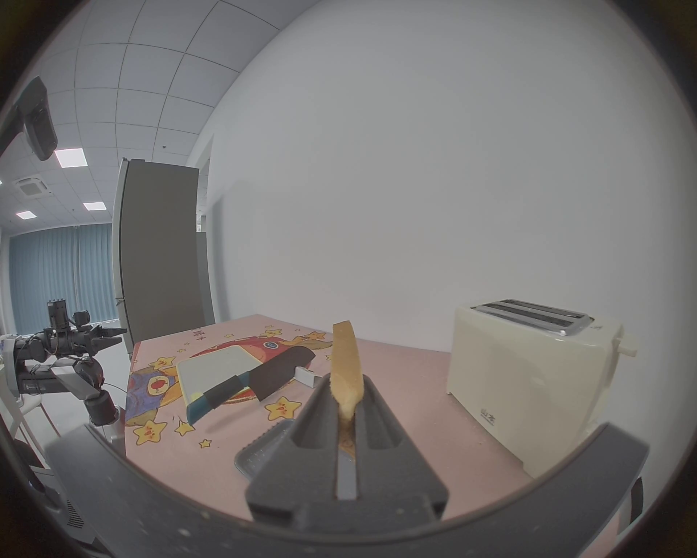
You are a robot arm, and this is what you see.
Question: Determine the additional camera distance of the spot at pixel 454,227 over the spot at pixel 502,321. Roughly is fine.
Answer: Approximately 0.21 meters.

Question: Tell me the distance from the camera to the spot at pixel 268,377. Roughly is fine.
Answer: 0.30 meters or so.

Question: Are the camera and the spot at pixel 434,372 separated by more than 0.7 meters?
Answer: no

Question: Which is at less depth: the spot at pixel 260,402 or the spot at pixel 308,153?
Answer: The closer one is the spot at pixel 260,402.

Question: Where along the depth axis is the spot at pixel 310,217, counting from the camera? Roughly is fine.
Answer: The depth is 0.64 meters.

